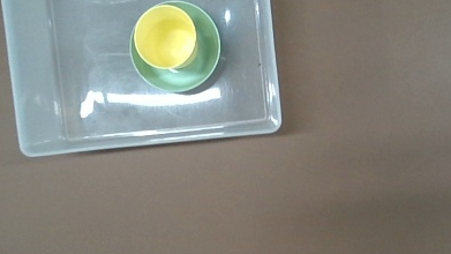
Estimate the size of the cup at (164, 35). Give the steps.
Physical size ~ 7.6 cm
Endpoints: (164, 5), (164, 68)
Size in pixels = 68 - 5 = 63 px
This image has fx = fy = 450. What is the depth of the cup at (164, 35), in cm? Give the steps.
Distance from the camera = focal length * physical size / size in pixels = 450 * 7.6 / 63 = 54.3 cm
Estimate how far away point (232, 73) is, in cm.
63.6
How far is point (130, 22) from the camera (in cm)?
63.3
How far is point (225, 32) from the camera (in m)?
0.633
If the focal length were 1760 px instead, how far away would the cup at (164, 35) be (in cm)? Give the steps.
Distance from the camera = focal length * physical size / size in pixels = 1760 * 7.6 / 63 = 212.3 cm
